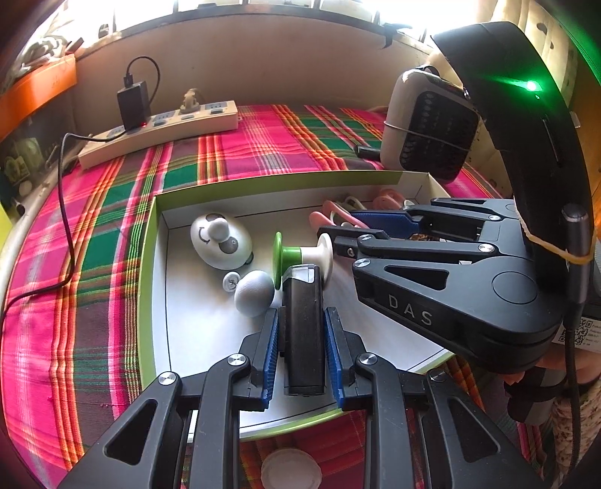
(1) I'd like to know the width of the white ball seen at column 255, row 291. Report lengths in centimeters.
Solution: 2.0
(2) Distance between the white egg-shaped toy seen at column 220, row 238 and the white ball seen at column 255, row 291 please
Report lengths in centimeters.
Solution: 4.2
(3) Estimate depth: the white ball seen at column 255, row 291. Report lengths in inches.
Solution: 4.5
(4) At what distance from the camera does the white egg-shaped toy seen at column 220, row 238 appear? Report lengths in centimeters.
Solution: 13.2
